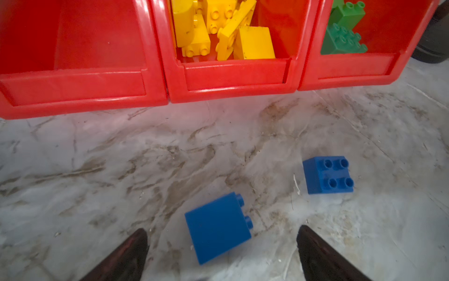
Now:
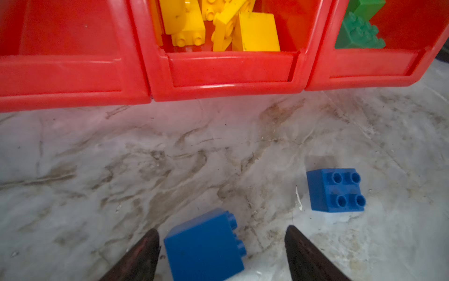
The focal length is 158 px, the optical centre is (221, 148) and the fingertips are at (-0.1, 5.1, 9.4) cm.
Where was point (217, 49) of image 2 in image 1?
[221, 58]
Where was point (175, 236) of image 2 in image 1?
[193, 211]
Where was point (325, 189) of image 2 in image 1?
[319, 174]
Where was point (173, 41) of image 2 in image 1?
[183, 52]
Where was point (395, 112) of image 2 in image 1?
[381, 108]
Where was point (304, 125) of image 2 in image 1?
[299, 121]
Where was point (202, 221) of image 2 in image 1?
[215, 200]
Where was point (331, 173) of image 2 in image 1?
[323, 160]
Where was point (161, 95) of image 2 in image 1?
[177, 98]
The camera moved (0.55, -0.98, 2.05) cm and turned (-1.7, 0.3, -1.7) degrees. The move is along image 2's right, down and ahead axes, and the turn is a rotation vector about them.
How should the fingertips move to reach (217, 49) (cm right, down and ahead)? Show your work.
Same point in image 1: (221, 58)
Lens distortion: small
Without the rotation = (221, 58) rotated by (1.7, -0.3, 1.7) degrees = (223, 52)
Shift in x = 223 - 217 = 6 px, too small to triangulate
Depth by eye ≈ 15.3 cm
Right of the camera ≈ -0.4 cm
Down from the camera ≈ -8.9 cm
Offset = (right, down, depth) - fingertips = (-0.4, -8.9, 15.3) - (-0.1, 5.1, 9.4) = (-0.3, -14.0, 5.9) cm
Between the fingers? no
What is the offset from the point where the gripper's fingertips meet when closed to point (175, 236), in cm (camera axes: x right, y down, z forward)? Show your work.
Same point in image 1: (193, 211)
Lens distortion: small
Without the rotation = (193, 211) rotated by (1.7, -0.3, 1.7) degrees = (191, 205)
Shift in y = 205 - 236 = -31 px
Pixels from centre = 205 - 148 = 57 px
Depth = (focal length * move down - pixels from centre * move ahead) / shift = (158 * (-0.98) - 57 * 2.05) / (-31) = (-154.84 - 116.85) / (-31) = -271.69 / (-31) = 8.8 cm
Right of the camera ≈ -2.6 cm
Down from the camera ≈ 4.6 cm
Offset = (right, down, depth) - fingertips = (-2.6, 4.6, 8.8) - (-0.1, 5.1, 9.4) = (-2.5, -0.5, -0.6) cm
Between the fingers? maybe
